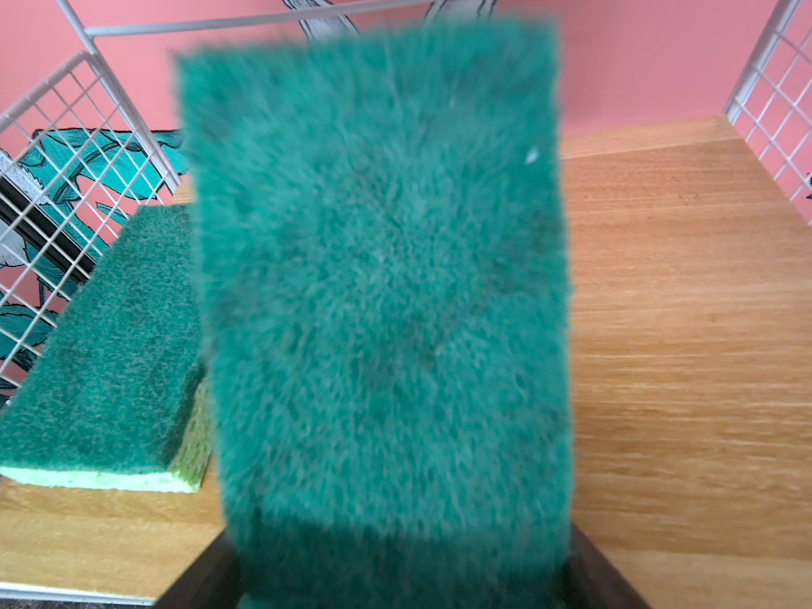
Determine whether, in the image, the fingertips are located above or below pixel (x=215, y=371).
below
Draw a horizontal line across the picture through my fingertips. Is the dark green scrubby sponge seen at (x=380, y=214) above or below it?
above
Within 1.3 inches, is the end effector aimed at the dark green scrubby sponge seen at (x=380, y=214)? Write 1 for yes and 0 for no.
0
